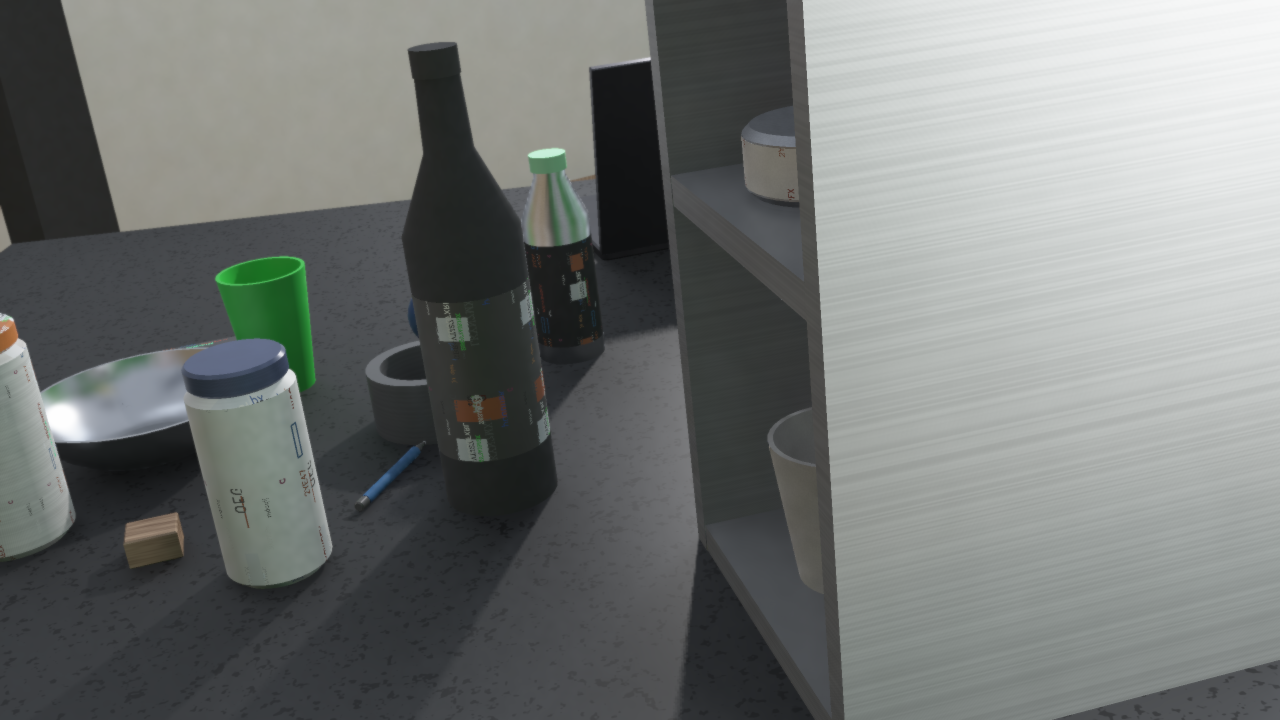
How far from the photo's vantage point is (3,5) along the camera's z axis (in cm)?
200.4

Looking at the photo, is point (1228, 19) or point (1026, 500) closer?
point (1228, 19)

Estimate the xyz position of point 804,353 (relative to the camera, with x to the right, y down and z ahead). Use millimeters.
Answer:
(97, -4, 802)

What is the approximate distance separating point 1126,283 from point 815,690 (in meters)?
0.242

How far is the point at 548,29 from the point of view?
13.355 feet

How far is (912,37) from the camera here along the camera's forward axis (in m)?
0.515

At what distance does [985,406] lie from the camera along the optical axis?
580 mm

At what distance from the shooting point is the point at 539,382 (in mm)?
896

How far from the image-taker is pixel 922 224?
54.3 centimetres

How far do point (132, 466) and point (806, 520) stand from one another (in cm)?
53.9

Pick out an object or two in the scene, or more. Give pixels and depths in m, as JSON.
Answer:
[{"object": "block", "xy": [153, 540], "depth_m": 0.882}, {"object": "pen", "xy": [388, 477], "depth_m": 0.957}]

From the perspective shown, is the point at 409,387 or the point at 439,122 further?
the point at 409,387

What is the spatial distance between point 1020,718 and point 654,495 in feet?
1.051

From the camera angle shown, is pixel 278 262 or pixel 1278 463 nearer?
pixel 1278 463

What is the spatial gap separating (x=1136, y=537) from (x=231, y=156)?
3.415 metres

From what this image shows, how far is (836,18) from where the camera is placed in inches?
19.90

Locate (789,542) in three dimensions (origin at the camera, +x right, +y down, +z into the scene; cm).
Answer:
(8.7, 10.6, 79.5)

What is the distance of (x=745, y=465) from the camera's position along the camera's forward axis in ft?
2.682
